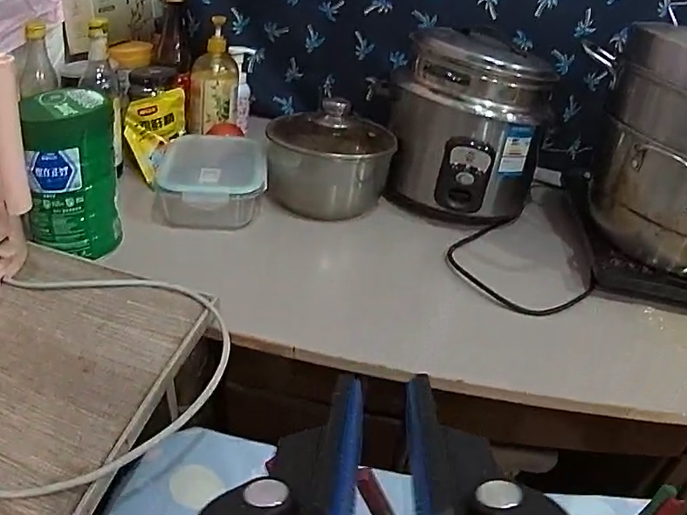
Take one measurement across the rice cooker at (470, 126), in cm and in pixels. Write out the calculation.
Actual span ≈ 22.3 cm
Endpoints: (391, 112), (541, 140)
Span in the image = √((541 − 391)² + (140 − 112)²) = 153 px
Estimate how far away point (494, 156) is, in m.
0.73
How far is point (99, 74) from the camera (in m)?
0.67
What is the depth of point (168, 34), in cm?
81.9
